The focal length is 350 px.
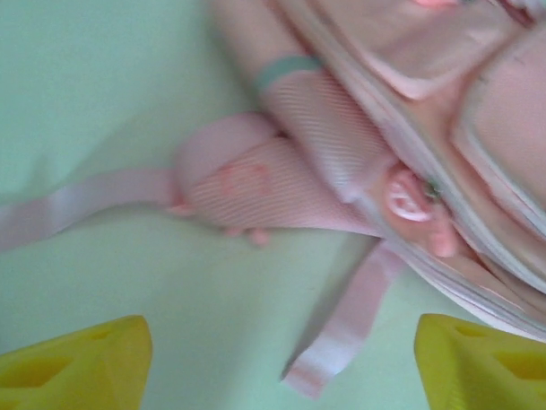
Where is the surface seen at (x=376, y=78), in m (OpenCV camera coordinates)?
(0.064, -0.078, 0.215)

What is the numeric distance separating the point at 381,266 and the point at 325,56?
14.2cm

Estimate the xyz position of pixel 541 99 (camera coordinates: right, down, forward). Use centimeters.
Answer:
(17.4, -6.9, 22.4)

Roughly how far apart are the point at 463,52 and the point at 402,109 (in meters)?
0.066

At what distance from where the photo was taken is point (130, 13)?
0.244 meters

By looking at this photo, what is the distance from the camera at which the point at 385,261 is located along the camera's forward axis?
240 millimetres

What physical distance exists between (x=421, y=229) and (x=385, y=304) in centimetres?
6.4

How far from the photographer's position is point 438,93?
0.220 meters

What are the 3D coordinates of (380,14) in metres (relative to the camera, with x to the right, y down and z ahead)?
(0.072, -0.128, 0.233)

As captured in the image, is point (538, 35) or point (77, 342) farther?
point (538, 35)

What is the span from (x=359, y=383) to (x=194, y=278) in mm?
128

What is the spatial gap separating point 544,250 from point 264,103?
0.193 m

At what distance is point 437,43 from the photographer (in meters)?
0.229

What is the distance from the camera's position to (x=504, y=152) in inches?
8.21

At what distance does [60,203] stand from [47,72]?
0.088 meters

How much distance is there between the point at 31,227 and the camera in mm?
206

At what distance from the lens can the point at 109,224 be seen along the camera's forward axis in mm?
215

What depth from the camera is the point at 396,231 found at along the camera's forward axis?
21.2 centimetres

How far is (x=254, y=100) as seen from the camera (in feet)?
0.821

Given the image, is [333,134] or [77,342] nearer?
[77,342]
